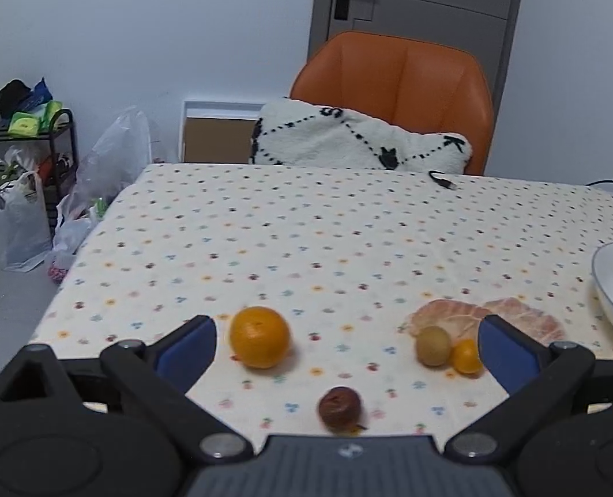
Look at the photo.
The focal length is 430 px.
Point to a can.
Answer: No can visible
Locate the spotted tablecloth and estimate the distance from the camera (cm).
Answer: (x=354, y=237), 40.7 cm
